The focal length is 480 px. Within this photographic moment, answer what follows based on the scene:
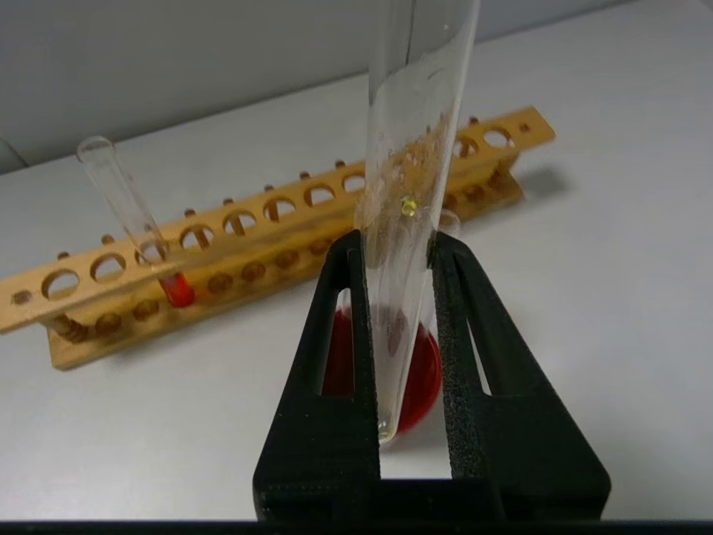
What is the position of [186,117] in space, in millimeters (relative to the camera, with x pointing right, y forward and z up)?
(-177, 497, 157)

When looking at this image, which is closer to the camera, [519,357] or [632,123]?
[519,357]

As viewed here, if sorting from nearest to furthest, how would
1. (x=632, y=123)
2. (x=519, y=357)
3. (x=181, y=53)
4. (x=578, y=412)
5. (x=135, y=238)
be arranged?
1. (x=519, y=357)
2. (x=135, y=238)
3. (x=578, y=412)
4. (x=181, y=53)
5. (x=632, y=123)

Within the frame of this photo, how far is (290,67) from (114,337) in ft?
1.029

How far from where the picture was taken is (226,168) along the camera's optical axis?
0.463 meters

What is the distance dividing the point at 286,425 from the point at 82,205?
444mm

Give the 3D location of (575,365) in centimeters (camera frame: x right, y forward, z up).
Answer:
(17.2, 37.4, -7.7)

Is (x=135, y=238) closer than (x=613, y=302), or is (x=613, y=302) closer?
(x=135, y=238)

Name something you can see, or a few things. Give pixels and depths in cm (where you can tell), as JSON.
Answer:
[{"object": "dark red cup", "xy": [423, 371], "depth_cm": 26.6}, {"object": "wooden rack", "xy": [258, 245]}]

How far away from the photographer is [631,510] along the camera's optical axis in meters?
0.325

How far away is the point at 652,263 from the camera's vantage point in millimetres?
420

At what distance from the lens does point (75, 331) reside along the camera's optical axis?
35.5 centimetres

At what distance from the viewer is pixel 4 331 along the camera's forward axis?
29.3 cm

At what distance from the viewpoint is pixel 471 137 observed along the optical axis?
37.2 centimetres

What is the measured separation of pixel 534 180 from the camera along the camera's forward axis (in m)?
0.463

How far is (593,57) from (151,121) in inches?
19.67

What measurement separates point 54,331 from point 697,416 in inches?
19.35

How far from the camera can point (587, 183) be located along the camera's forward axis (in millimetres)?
462
